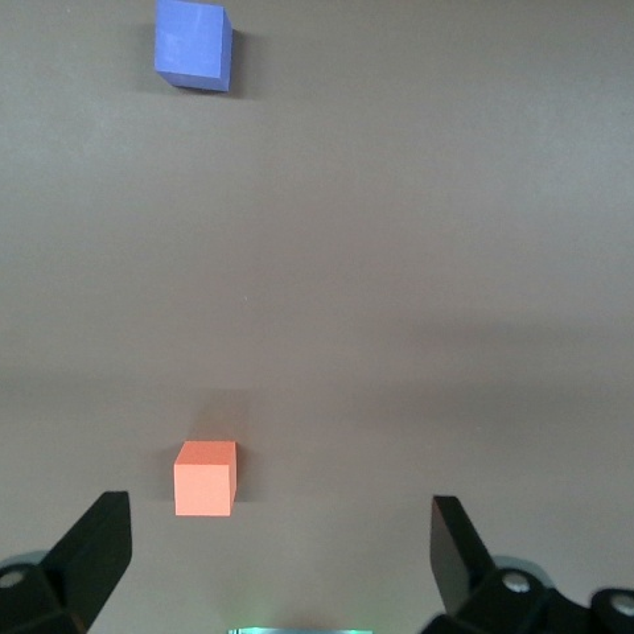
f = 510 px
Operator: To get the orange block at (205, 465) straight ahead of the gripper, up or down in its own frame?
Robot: down
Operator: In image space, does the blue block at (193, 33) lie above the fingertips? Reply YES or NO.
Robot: YES
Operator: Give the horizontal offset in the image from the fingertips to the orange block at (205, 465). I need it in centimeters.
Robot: 11.0 centimeters to the left
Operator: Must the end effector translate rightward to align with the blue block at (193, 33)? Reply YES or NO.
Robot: NO
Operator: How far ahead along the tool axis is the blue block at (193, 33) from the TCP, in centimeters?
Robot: 32.5 centimeters
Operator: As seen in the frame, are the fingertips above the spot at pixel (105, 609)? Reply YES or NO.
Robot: YES
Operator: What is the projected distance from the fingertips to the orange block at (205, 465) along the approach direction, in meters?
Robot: 0.380 meters
